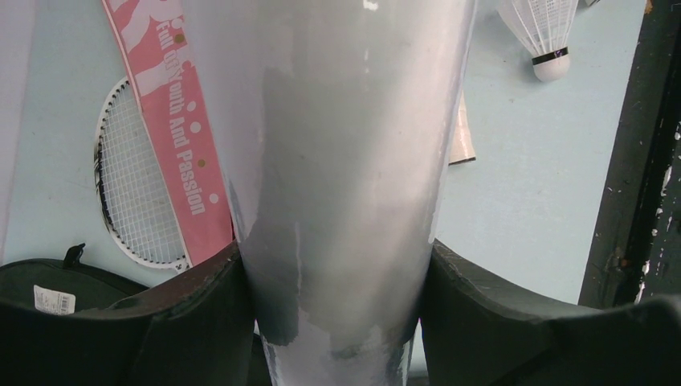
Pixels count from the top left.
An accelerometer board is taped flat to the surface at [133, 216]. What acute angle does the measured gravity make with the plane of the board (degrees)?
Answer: 90°
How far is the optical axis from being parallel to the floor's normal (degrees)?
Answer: 15°
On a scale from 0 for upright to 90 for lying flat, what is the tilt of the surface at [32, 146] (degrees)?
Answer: 90°
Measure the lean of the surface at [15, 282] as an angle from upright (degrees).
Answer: 87°
